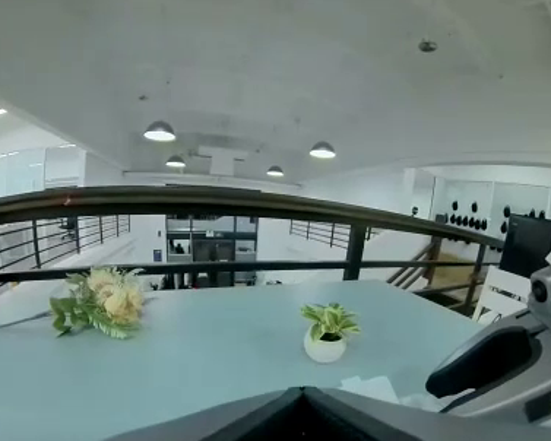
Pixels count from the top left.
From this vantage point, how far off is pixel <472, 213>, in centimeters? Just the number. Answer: 386.8
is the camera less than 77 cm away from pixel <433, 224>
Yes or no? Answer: no
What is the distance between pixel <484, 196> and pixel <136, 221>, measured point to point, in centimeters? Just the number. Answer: 878.6
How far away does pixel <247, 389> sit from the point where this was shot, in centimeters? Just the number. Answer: 20.4
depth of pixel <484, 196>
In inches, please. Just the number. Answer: 145.8
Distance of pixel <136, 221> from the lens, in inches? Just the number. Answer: 237.0
